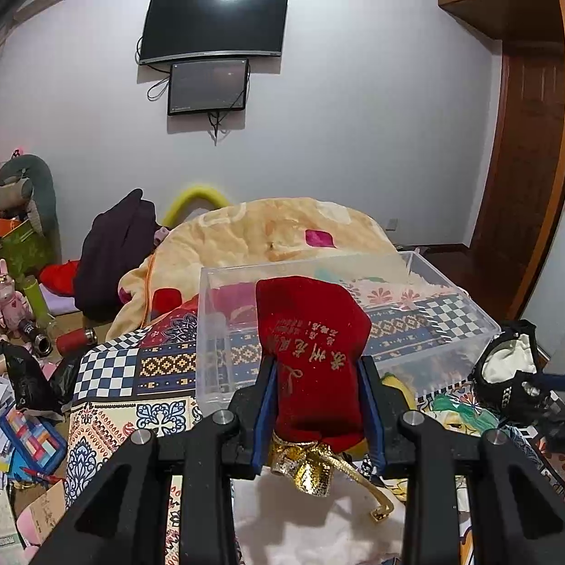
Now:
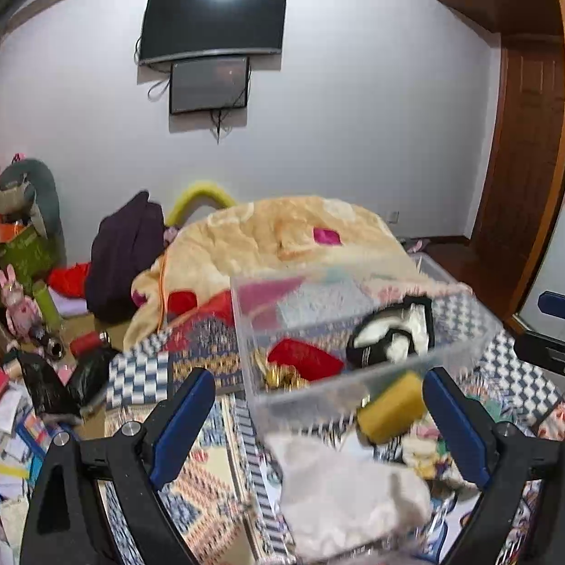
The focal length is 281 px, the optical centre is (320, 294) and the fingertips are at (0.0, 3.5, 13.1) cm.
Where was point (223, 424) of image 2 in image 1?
[184, 424]
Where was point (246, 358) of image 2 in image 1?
[203, 356]
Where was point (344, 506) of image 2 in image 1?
[300, 532]
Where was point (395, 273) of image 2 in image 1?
[387, 275]
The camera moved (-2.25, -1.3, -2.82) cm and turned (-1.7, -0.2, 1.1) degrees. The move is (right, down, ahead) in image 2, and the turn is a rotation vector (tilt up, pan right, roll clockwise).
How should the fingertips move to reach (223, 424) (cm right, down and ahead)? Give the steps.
Match in image 1: (184, 424)
Lens distortion: too large to triangulate
Estimated depth ≈ 23.5 cm
Right of the camera ≈ -9.2 cm
Down from the camera ≈ 12.4 cm
From the fingertips = (right, down, depth) − fingertips = (-9.2, 12.4, 23.5) − (0.0, 3.5, 13.1) = (-9.2, 8.9, 10.4) cm
Between the fingers? no
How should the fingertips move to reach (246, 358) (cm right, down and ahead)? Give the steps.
Match in image 1: (203, 356)
Lens distortion: too large to triangulate
Estimated depth ≈ 20.8 cm
Right of the camera ≈ -5.7 cm
Down from the camera ≈ 5.0 cm
From the fingertips = (right, down, depth) − fingertips = (-5.7, 5.0, 20.8) − (0.0, 3.5, 13.1) = (-5.7, 1.5, 7.7) cm
Between the fingers? no
